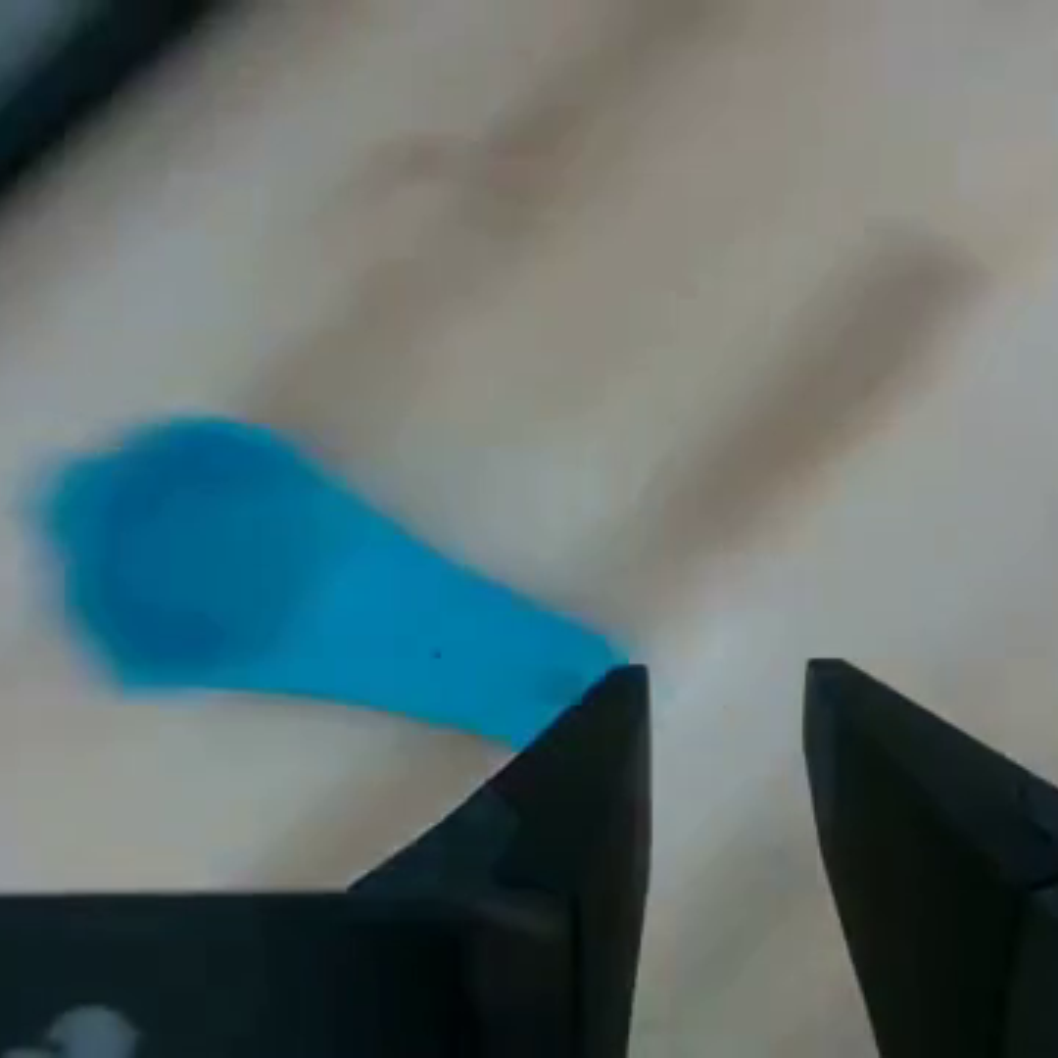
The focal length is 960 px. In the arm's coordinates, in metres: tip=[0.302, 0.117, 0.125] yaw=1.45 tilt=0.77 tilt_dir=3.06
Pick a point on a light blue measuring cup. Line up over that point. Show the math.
Light blue measuring cup: at (263, 589)
Spot straight below the gripper: (706, 824)
Error right in the image ≈ -0.095 m
Error up in the image ≈ 0.047 m
Image right, in the arm's axes = (cos(yaw), sin(yaw)) = (cos(1.45), sin(1.45)) = (0.121, 0.993)
Image up, in the arm's axes = (-sin(yaw), cos(yaw)) = (-0.993, 0.121)
Move = error right · image right + error up · image up = -0.095 · (0.121, 0.993) + 0.047 · (-0.993, 0.121) = (-0.058, -0.089) m
Target = tip + move = (0.302, 0.117) + (-0.058, -0.089) = (0.244, 0.028) m
Length of the move = √((-0.058)² + (-0.089)²) = 0.106 m
Lined up already (within 0.02 m)? 0.106 ≥ 0.02, so no
